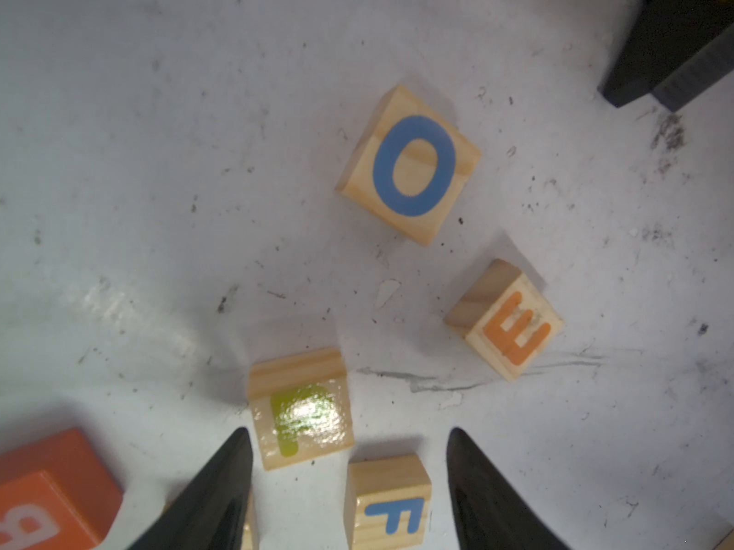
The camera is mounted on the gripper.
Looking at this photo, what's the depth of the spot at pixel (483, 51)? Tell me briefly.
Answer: Depth: 0.095 m.
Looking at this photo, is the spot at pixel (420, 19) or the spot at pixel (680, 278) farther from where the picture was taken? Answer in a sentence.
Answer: The spot at pixel (680, 278) is farther.
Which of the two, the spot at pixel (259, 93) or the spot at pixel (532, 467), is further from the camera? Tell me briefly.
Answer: the spot at pixel (532, 467)
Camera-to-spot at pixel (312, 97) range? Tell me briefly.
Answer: Roughly 0.085 m.
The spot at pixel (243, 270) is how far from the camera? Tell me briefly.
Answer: About 0.093 m from the camera.
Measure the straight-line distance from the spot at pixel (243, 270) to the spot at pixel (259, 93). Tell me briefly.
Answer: approx 0.047 m
